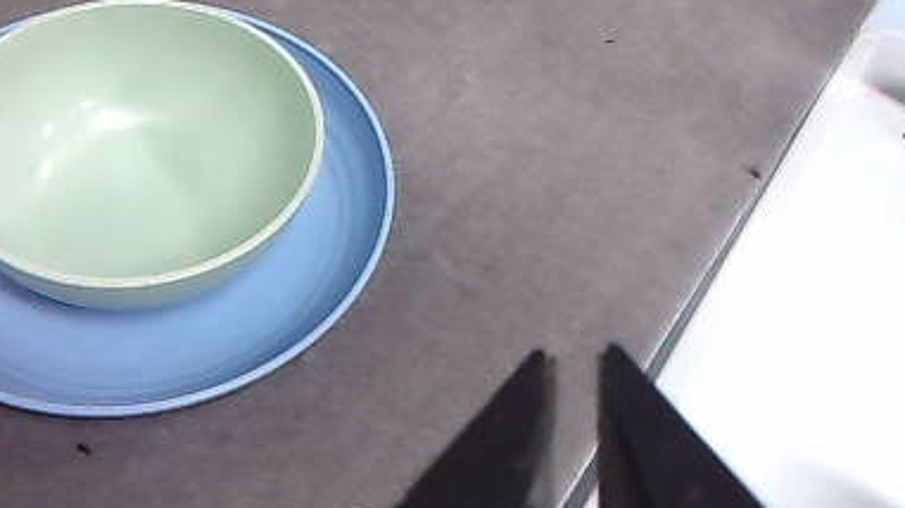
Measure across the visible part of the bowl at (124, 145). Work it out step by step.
Actual size ≈ 14.0 cm
Edges: (2, 269), (247, 24)
Size in the image = √((247 - 2)² + (269 - 24)²) = 346 px
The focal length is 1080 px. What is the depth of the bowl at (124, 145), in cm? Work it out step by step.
Depth = focal length · actual size / size in the image = 1080 · 14.0 / 346 = 43.7 cm
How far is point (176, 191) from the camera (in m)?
0.459
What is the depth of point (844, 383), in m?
0.479
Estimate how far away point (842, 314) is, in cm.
50.3
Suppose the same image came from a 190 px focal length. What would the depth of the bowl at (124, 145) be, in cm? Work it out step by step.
Depth = focal length · actual size / size in the image = 190 · 14.0 / 346 = 7.7 cm
